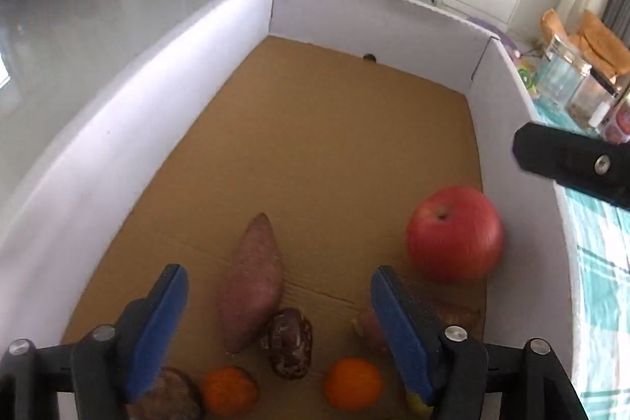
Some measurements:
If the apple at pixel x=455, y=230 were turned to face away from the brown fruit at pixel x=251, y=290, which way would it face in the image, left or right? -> Right.
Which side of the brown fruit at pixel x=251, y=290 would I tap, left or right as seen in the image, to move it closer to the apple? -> Left.
